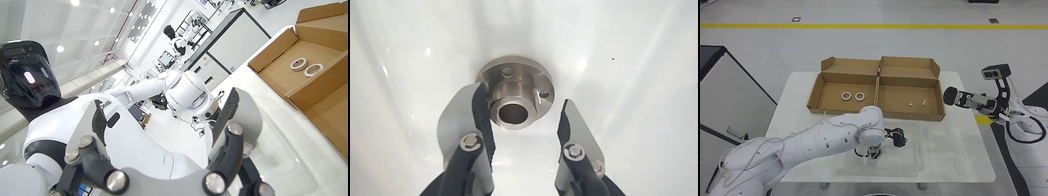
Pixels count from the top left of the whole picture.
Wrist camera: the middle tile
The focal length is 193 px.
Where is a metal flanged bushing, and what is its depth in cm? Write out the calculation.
Location: (515, 94)
Endpoints: (503, 57), (531, 123)
Apparent span = sqrt((531 - 503)**2 + (123 - 57)**2) = 72 px
True span ~ 4.8 cm
Distance = focal length * true span / apparent span = 193 * 4.8 / 72 = 12.9 cm
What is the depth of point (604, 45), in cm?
11.7
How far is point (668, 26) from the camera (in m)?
0.108
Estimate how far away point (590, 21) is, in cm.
10.7
